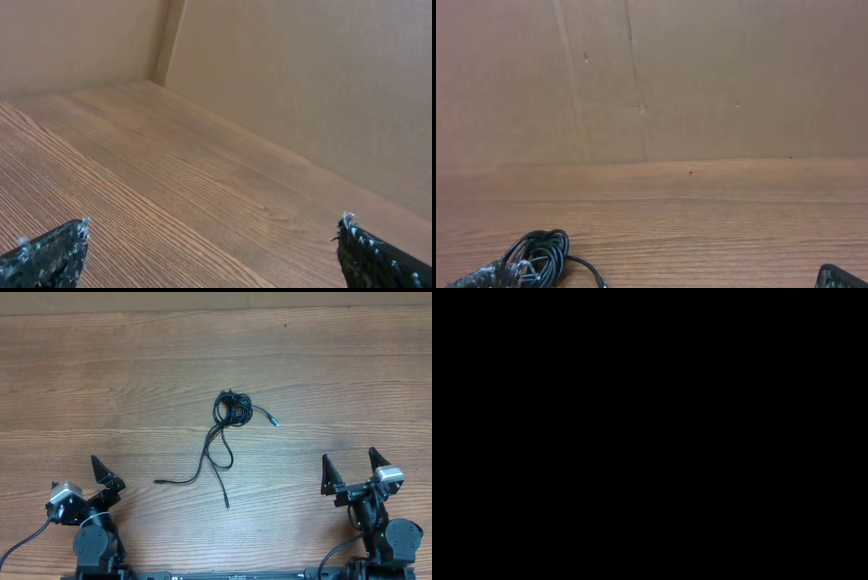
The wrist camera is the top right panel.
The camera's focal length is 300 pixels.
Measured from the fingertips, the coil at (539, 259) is 30 cm away.
